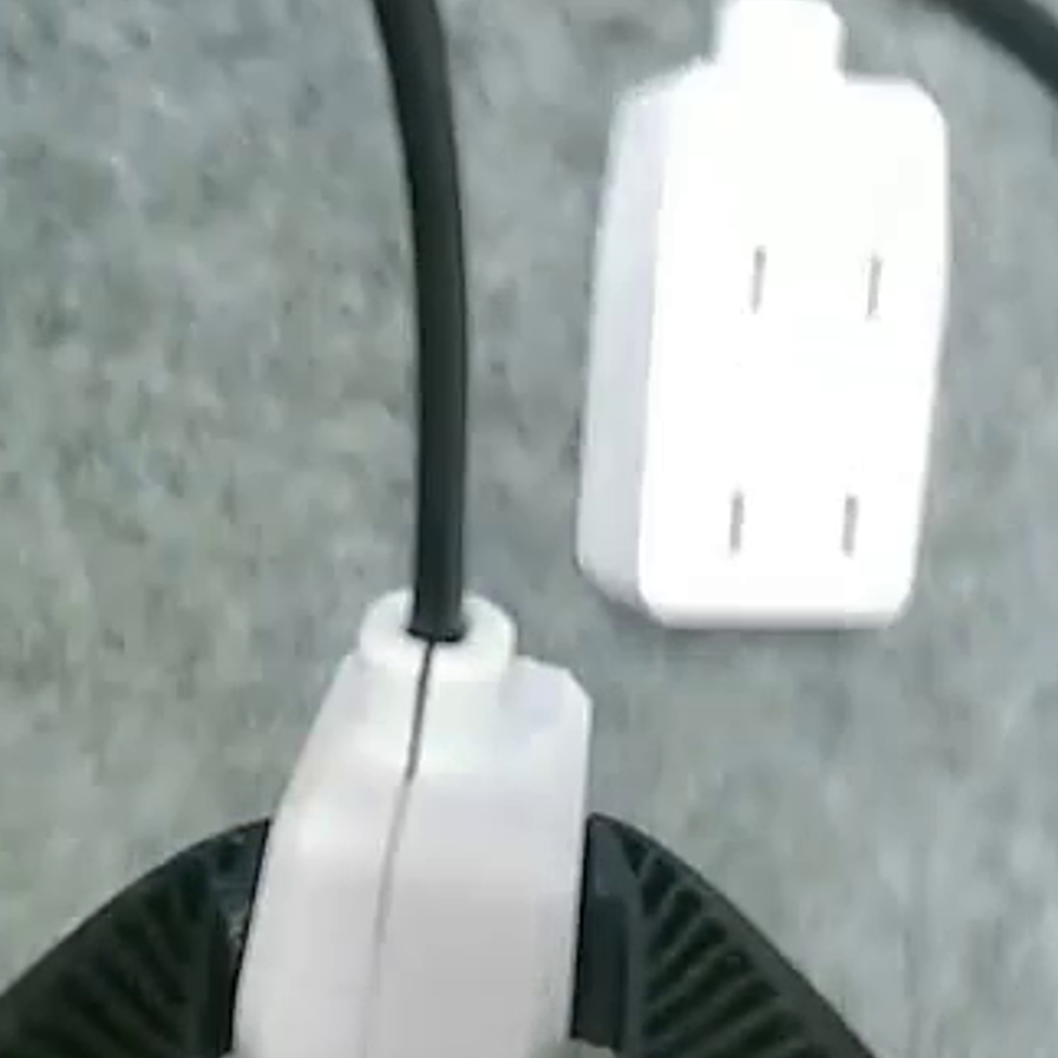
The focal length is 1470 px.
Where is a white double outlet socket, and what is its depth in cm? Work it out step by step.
Location: (771, 355)
Endpoints: (594, 296), (944, 324)
Span in the image = √((944 - 594)² + (324 - 296)²) = 351 px
Actual span ≈ 3.4 cm
Distance from the camera = focal length × actual span / span in the image = 1470 × 3.4 / 351 = 14.2 cm
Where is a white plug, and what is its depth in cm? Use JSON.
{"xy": [407, 954], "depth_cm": 11.4}
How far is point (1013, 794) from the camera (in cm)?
17.8
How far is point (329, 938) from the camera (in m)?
0.113
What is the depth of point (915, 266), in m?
0.139
